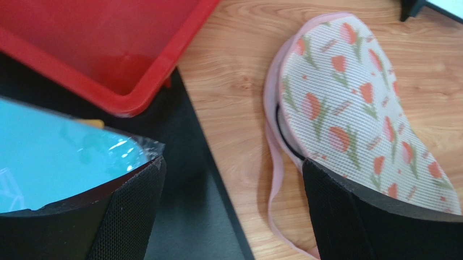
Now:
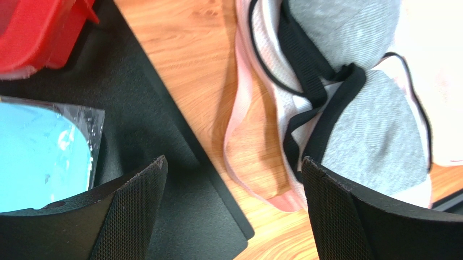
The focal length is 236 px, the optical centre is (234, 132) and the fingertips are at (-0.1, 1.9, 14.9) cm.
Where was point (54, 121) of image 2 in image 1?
[130, 146]
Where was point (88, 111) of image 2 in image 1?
[154, 142]
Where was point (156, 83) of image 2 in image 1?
[197, 131]
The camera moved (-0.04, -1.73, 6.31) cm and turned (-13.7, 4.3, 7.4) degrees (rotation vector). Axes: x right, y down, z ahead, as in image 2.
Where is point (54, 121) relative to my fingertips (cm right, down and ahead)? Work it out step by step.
Match in image 1: (130, 146)
Lens distortion: small
Corrected for the turn = (130, 146) rotated by (13.7, -4.3, -7.4) degrees = (106, 104)
Disparity in x = 106 - 54 = 52 px
Pixels from centre = 106 - 234 = -128 px
Depth = (focal length × move right - pixels from centre × move ahead) / disparity = (236 × (-0.04) - (-128) × 6.31) / 52 = (-9.44 - (-807.68)) / 52 = 798.24 / 52 = 15.4 cm
Right of the camera ≈ -12.0 cm
Down from the camera ≈ -0.7 cm
From the fingertips = (right, down, depth) - fingertips = (-12.0, -0.7, 15.4) - (-0.1, 1.9, 14.9) = (-11.9, -2.6, 0.5) cm
Between the fingers? no
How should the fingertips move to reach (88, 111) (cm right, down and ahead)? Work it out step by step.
Match in image 1: (154, 142)
Lens distortion: small
Corrected for the turn = (154, 142) rotated by (13.7, -4.3, -7.4) degrees = (131, 97)
Disparity in x = 131 - 88 = 43 px
Pixels from centre = 131 - 234 = -103 px
Depth = (focal length × move right - pixels from centre × move ahead) / disparity = (236 × (-0.04) - (-103) × 6.31) / 43 = (-9.44 - (-649.93)) / 43 = 640.49 / 43 = 14.9 cm
Right of the camera ≈ -9.4 cm
Down from the camera ≈ -1.4 cm
From the fingertips = (right, down, depth) - fingertips = (-9.4, -1.4, 14.9) - (-0.1, 1.9, 14.9) = (-9.3, -3.3, 0.0) cm
Between the fingers? no
